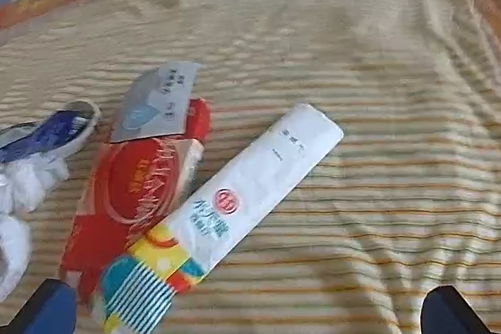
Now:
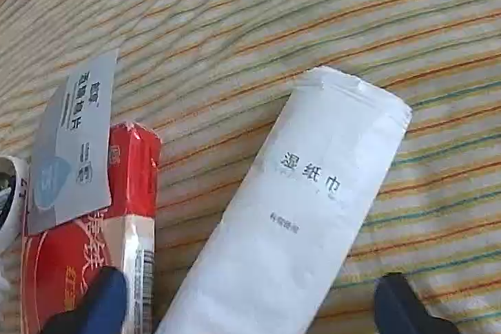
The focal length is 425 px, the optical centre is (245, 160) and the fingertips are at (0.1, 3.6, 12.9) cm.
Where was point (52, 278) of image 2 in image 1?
[126, 164]
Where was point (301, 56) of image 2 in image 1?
[296, 98]
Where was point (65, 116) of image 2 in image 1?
[157, 86]
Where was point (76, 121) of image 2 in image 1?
[166, 90]
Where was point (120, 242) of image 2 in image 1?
[186, 150]
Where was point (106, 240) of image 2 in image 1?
[176, 149]
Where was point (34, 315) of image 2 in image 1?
[102, 184]
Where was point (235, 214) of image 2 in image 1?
[256, 144]
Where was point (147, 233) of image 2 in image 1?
[199, 151]
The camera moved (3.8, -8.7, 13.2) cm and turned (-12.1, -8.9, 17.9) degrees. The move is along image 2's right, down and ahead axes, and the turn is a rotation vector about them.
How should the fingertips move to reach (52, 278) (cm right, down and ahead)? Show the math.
Same point in image 1: (126, 164)
Lens distortion: noticeable, but triangulation still works here
Corrected for the turn = (126, 164) rotated by (12.1, 8.9, -17.9) degrees = (186, 102)
Shift in y = 102 - 278 = -176 px
Pixels from centre = 102 - 160 = -58 px
Depth = (focal length * move down - pixels from centre * move ahead) / shift = (425 * (-8.7) - (-58) * 13.2) / (-176) = (-3697.5 - (-765.6)) / (-176) = -2931.9 / (-176) = 16.7 cm
Right of the camera: about -8.5 cm
Down from the camera: about 5.1 cm
From the fingertips = (right, down, depth) - fingertips = (-8.5, 5.1, 16.7) - (0.1, 3.6, 12.9) = (-8.6, 1.5, 3.8) cm
Would the fingertips close on that exact spot? no
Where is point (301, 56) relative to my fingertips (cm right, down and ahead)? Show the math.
Same point in image 1: (296, 98)
Lens distortion: small
Corrected for the turn = (296, 98) rotated by (12.1, 8.9, -17.9) degrees = (331, -25)
Shift in y = -25 - 56 = -81 px
Pixels from centre = -25 - 160 = -185 px
Depth = (focal length * move down - pixels from centre * move ahead) / shift = (425 * (-8.7) - (-185) * 13.2) / (-81) = (-3697.5 - (-2442)) / (-81) = -1255.5 / (-81) = 15.5 cm
Right of the camera: about 2.1 cm
Down from the camera: about -4.0 cm
From the fingertips = (right, down, depth) - fingertips = (2.1, -4.0, 15.5) - (0.1, 3.6, 12.9) = (2.0, -7.6, 2.6) cm
Would the fingertips close on that exact spot? no
